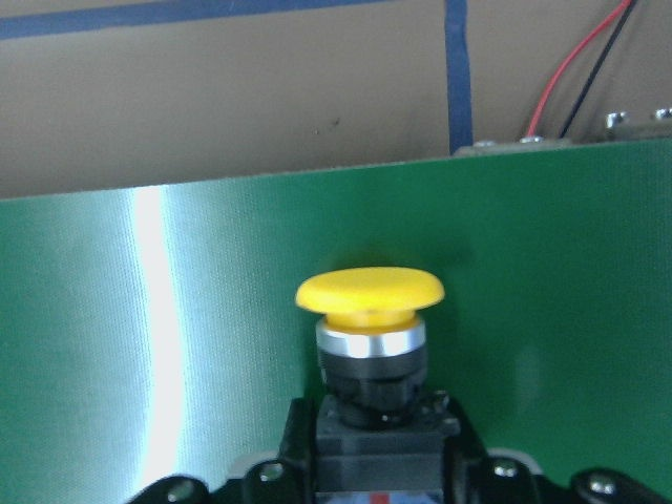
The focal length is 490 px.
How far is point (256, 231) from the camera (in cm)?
15.7
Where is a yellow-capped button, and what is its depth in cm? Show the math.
Position in the image: (358, 298)
Opposite edges: (296, 302), (443, 296)
Span in pixels = √((443 − 296)² + (302 − 296)²) = 147 px
True span ≈ 4.3 cm
Distance = focal length × true span ÷ span in pixels = 490 × 4.3 ÷ 147 = 14.3 cm
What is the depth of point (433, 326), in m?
0.154
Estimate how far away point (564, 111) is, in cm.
21.5
